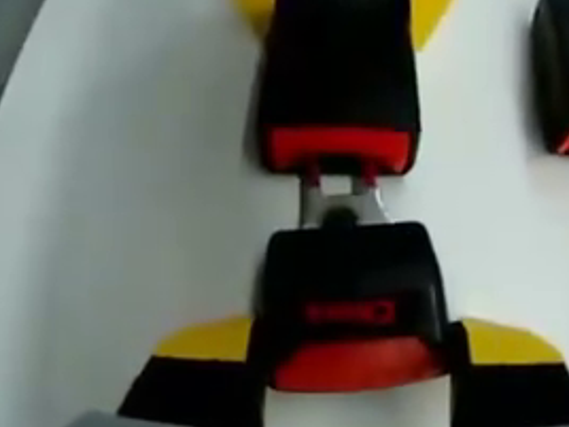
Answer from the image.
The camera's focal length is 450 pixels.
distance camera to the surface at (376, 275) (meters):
0.118
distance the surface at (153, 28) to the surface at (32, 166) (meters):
0.083
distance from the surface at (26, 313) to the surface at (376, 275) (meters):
0.129
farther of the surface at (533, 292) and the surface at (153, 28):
surface at (153, 28)
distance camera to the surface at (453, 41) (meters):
0.168
